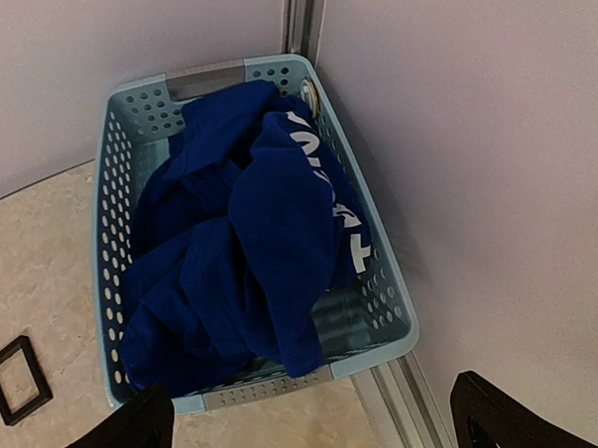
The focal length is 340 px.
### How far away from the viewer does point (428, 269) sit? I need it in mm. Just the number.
248

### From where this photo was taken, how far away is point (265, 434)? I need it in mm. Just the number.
238

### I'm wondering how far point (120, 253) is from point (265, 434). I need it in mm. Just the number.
190

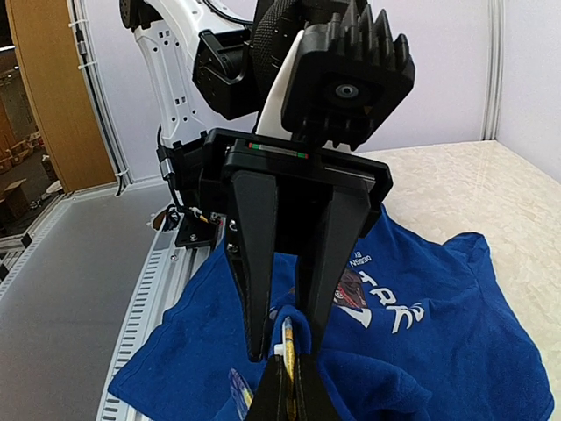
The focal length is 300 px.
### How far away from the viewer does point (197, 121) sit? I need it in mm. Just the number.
425

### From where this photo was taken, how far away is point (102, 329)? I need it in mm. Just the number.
324

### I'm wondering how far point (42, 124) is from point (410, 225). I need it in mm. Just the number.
1498

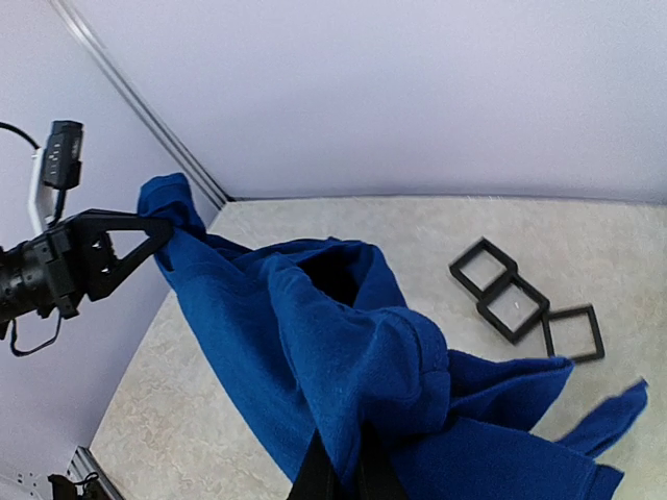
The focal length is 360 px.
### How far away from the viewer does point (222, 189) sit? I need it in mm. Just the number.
892

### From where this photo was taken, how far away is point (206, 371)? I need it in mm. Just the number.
566

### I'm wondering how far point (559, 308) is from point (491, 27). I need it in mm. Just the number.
352

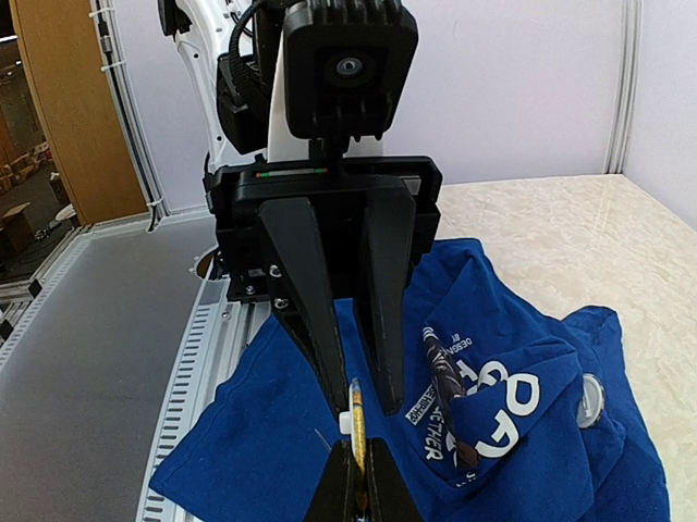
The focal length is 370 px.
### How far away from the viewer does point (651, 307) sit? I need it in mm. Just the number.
364

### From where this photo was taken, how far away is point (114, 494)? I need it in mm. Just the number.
246

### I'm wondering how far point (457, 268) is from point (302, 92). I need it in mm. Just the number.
386

